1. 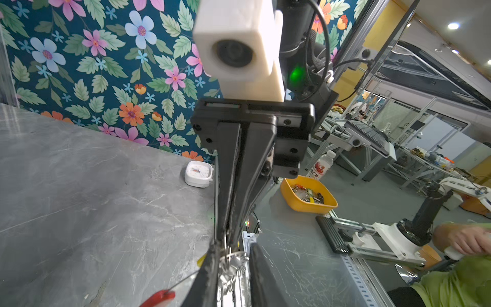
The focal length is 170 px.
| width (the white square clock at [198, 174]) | 3.8 in |
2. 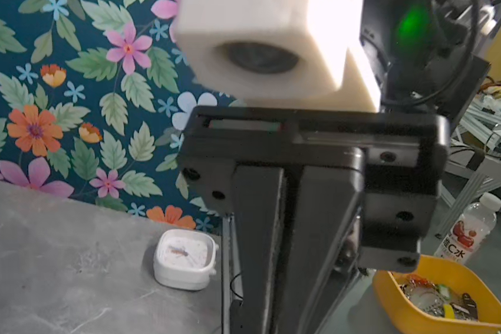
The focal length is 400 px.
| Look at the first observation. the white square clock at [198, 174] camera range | 23.3 in |
